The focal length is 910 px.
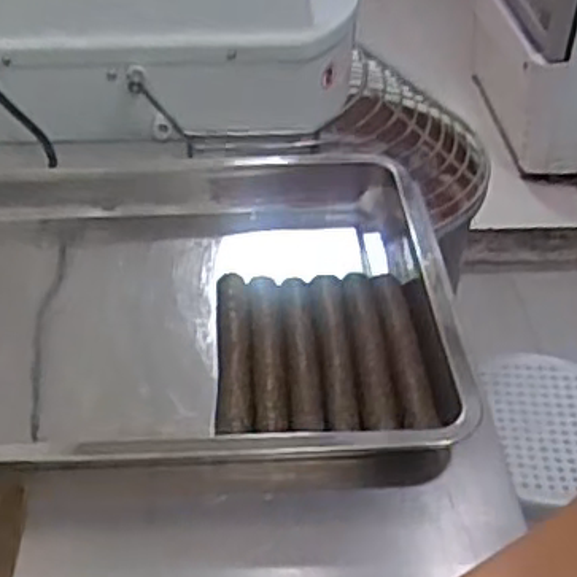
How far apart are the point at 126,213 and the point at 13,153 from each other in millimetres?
288

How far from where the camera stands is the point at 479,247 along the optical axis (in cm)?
209.7

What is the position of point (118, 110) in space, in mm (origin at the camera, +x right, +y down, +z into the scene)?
(-208, -216, 1112)

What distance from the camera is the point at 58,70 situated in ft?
3.562

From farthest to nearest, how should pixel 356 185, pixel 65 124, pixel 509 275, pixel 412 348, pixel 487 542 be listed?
pixel 509 275, pixel 65 124, pixel 356 185, pixel 412 348, pixel 487 542

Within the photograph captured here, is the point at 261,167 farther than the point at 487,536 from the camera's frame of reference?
Yes

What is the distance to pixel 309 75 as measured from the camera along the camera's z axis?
1105 mm

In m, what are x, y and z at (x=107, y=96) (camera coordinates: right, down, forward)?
(-0.220, -0.231, 1.104)

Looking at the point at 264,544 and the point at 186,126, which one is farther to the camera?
the point at 186,126

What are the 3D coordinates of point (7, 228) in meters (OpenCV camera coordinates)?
(-0.285, -0.061, 0.909)

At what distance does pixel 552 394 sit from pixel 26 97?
2.591 ft

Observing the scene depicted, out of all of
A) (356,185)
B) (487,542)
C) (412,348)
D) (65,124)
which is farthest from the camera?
(65,124)

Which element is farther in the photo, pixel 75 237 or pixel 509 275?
pixel 509 275

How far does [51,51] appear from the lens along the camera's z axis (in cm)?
106.8

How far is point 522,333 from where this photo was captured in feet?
7.182

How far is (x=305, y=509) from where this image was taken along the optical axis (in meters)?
0.657

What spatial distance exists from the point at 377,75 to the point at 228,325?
731 mm

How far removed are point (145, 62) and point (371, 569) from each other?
68.9 cm

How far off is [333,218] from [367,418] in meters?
0.305

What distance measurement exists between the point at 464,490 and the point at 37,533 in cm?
31.1

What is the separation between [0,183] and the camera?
3.012 ft

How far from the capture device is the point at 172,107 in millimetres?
1110

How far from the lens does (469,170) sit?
1307 millimetres
